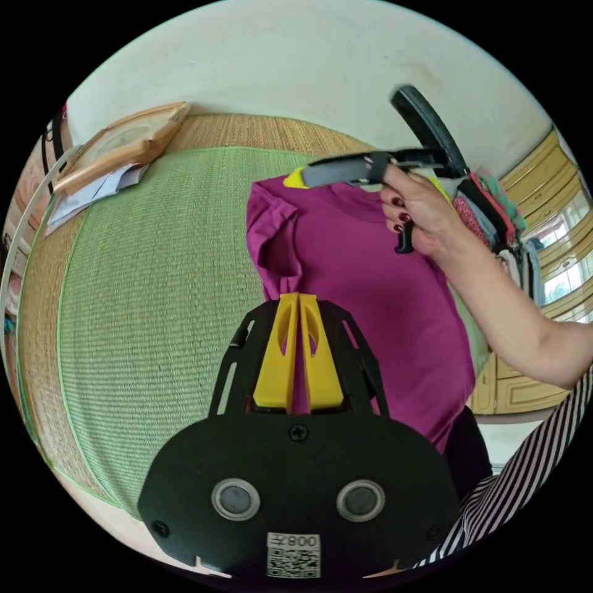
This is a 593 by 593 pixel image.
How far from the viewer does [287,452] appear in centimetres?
4.1

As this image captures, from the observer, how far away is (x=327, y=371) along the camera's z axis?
7.3cm

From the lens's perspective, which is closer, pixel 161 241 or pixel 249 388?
pixel 249 388

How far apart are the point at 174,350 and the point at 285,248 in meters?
0.196

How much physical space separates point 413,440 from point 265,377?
0.207ft

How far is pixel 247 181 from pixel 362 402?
340mm

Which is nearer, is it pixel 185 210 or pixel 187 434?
pixel 187 434

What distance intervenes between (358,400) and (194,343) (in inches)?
7.17

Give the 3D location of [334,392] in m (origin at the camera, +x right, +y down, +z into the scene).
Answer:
(0.014, 0.037, 0.065)

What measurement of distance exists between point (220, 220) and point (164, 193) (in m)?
0.127

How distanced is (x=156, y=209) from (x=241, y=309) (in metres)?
0.217

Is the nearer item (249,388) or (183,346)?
(249,388)

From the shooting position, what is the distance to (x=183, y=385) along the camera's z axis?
0.157m

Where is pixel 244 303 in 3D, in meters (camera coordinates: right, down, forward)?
(-0.066, 0.002, 0.206)

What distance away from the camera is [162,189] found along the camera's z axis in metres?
0.205

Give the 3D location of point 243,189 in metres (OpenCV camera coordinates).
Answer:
(-0.094, -0.191, 0.251)

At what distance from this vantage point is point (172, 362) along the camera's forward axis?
16.0cm

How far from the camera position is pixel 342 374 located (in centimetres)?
7.2

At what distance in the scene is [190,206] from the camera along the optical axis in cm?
21.5

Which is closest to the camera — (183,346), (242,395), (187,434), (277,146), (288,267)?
(187,434)

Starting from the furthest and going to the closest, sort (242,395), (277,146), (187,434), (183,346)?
(277,146)
(183,346)
(242,395)
(187,434)

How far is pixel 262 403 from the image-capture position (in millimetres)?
61

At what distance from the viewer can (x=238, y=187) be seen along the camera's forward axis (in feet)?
0.818
